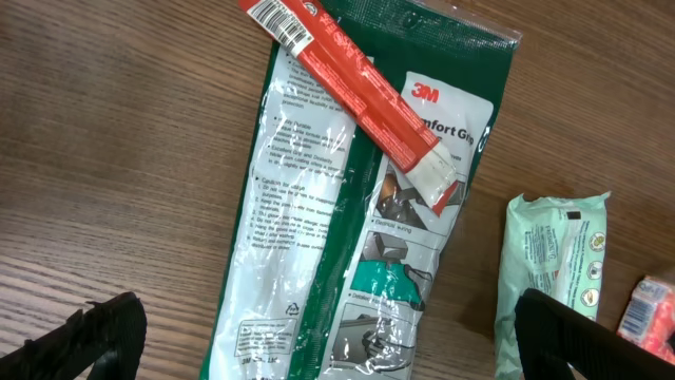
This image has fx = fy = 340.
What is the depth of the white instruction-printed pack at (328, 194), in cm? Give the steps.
True size ≈ 12.3 cm
Edge pixels: (247, 174), (452, 225)
Size in pixels = √((452 - 247)² + (225 - 174)²) = 211 px
Depth = focal length × true size / size in pixels = 340 × 12.3 / 211 = 19.8 cm
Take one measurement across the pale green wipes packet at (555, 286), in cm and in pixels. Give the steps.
True size ≈ 6.8 cm
Edge pixels: (499, 281), (599, 290)
Size in pixels = √((599 - 499)² + (290 - 281)²) = 100 px
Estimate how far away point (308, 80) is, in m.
0.182
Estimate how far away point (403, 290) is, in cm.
20.7
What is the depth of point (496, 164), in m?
0.224
